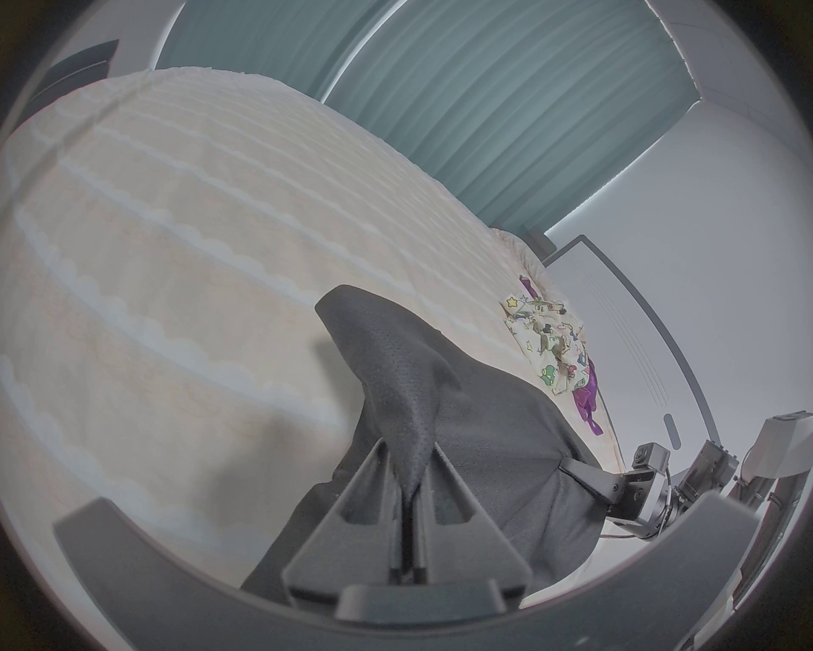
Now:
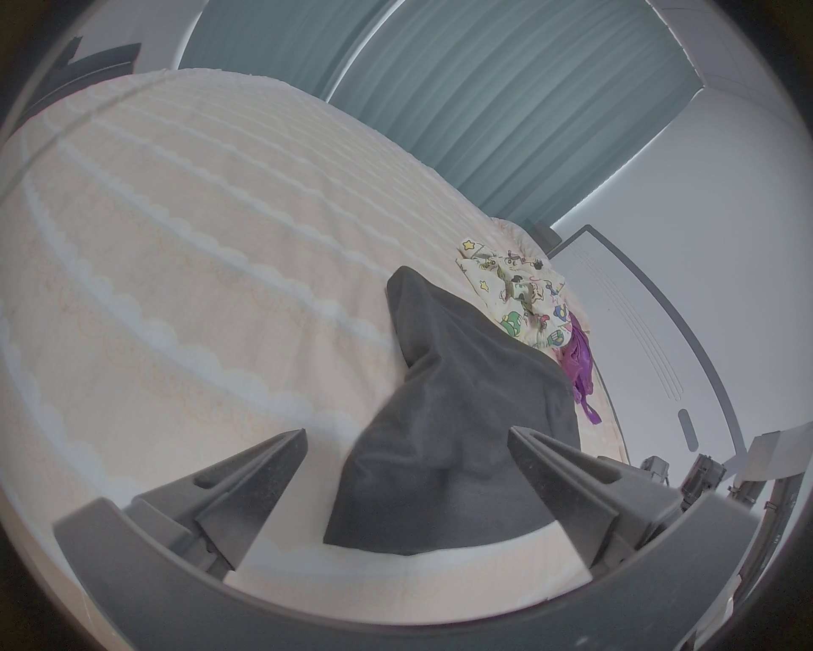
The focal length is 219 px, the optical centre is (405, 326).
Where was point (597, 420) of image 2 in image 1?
[599, 431]
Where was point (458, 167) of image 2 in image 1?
[458, 174]
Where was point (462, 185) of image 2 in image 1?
[461, 193]
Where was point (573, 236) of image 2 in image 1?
[568, 246]
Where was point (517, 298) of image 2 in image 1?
[550, 349]
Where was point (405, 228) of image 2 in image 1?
[470, 301]
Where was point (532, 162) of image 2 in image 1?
[531, 170]
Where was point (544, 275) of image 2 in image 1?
[567, 320]
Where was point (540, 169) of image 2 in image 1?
[537, 178]
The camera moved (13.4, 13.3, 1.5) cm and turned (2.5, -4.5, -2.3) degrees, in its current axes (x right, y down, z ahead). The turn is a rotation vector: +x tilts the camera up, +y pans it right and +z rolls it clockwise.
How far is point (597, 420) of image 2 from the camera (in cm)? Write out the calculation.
In image 1: (599, 431)
Lens distortion: too large to triangulate
Depth ≈ 42.4 cm
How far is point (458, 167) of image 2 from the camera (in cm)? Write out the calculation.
In image 1: (458, 174)
Lens distortion: too large to triangulate
Depth ≈ 124.7 cm
